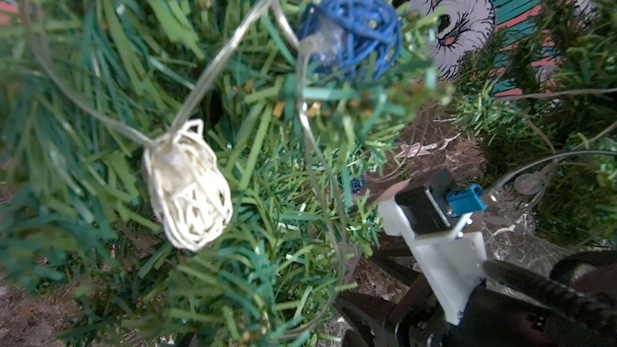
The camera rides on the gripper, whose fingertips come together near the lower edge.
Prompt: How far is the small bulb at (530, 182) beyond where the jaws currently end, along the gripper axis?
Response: 5.7 inches

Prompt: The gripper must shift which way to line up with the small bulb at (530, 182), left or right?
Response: right

